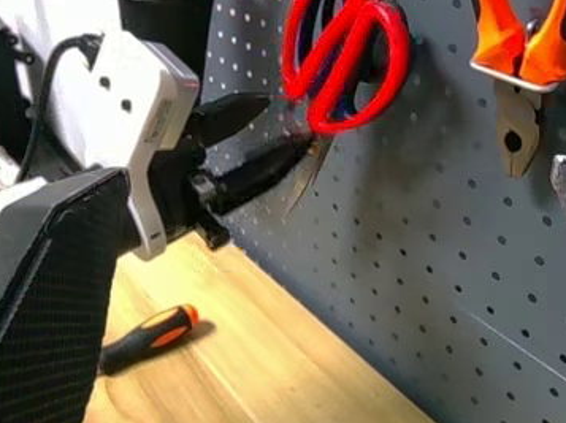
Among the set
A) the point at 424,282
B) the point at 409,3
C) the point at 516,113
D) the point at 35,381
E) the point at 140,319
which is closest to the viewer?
the point at 35,381

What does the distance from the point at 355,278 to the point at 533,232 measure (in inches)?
7.38

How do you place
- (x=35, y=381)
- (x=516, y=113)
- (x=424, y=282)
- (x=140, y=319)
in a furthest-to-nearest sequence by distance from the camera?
(x=140, y=319) → (x=424, y=282) → (x=516, y=113) → (x=35, y=381)

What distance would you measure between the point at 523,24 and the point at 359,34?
0.275 feet

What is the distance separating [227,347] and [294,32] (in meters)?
0.270

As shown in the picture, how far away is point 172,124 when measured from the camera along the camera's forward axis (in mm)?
284

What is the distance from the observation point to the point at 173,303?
56.2cm

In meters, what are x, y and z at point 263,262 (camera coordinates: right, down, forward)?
(-0.018, 0.048, 0.619)

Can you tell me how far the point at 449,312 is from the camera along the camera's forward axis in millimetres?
409

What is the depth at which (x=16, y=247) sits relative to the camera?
72 mm

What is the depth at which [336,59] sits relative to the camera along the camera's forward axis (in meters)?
0.343

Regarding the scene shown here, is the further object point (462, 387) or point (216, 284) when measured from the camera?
point (216, 284)

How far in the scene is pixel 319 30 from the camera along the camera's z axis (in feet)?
1.181

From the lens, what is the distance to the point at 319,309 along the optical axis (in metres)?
0.555

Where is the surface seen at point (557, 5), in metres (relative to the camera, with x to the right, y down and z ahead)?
(0.107, -0.080, 0.233)

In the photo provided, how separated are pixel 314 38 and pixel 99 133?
0.143 m

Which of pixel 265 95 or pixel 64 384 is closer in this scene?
pixel 64 384

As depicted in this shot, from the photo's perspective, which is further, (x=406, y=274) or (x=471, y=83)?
(x=406, y=274)

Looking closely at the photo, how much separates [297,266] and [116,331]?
0.536 feet

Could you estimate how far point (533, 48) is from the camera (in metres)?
0.247

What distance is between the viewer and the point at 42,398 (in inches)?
2.81

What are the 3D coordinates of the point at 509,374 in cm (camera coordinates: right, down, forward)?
(13.5, 9.6, 38.1)

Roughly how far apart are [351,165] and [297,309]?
6.58 inches
